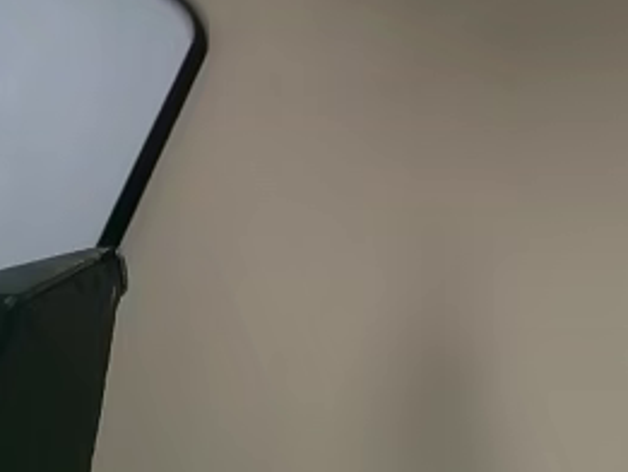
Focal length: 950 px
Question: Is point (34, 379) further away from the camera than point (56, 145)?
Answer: No.

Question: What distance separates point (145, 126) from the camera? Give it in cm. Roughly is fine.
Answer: Looks like 23 cm.

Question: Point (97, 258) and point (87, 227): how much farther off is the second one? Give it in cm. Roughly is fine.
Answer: 11 cm behind.

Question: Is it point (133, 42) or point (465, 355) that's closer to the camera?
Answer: The nearer one is point (465, 355).

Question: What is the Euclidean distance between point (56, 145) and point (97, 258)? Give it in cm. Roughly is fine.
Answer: It's about 12 cm.

